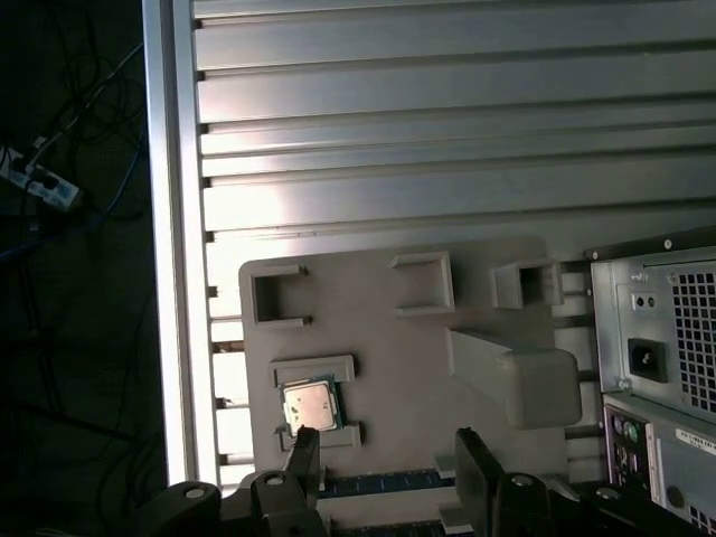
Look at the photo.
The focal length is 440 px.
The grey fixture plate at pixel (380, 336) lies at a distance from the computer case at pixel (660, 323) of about 17.3 cm.
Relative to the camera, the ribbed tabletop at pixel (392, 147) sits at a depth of 32.1 cm.
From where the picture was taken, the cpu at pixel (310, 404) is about 29.2 cm away.
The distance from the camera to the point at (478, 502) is 11.5 cm.
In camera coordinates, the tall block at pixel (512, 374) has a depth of 17.2 cm.
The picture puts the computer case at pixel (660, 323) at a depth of 26.3 cm.
